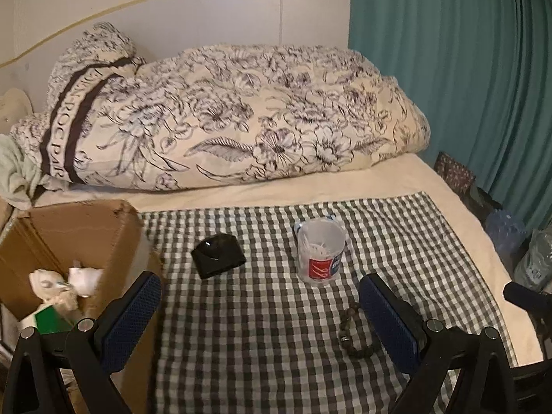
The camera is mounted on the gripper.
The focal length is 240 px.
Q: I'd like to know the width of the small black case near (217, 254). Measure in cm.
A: Roughly 7.1 centimetres.
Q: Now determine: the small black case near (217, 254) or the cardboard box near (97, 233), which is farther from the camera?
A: Probably the small black case.
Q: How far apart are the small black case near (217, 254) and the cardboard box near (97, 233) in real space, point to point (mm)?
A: Around 173 millimetres.
